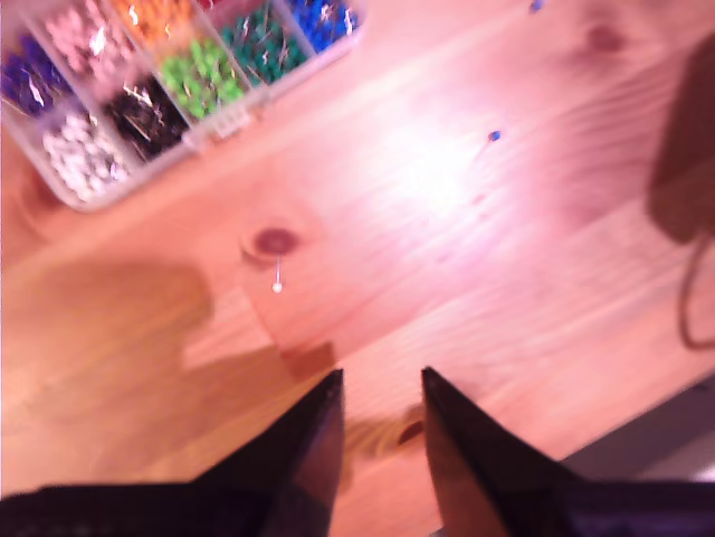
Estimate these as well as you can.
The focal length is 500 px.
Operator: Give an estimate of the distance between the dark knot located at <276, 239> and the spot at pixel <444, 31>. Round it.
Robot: 11 cm.
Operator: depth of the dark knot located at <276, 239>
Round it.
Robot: 20 cm.
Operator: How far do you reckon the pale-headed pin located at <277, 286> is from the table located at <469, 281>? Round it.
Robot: 8 cm.
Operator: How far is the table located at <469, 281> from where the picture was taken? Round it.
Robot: 21 cm.
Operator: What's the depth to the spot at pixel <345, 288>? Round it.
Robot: 20 cm.
